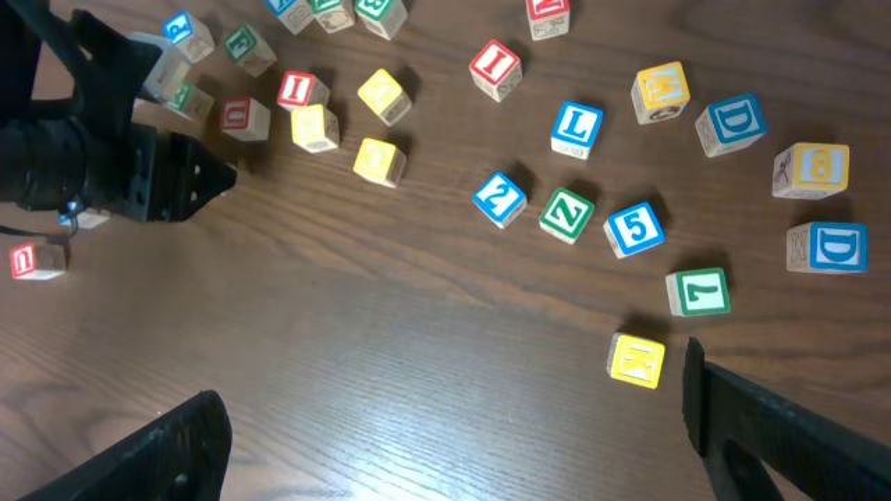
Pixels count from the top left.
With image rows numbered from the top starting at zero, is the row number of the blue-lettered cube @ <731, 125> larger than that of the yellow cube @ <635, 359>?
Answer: no
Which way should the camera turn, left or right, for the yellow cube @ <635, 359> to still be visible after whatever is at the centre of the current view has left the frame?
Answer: right
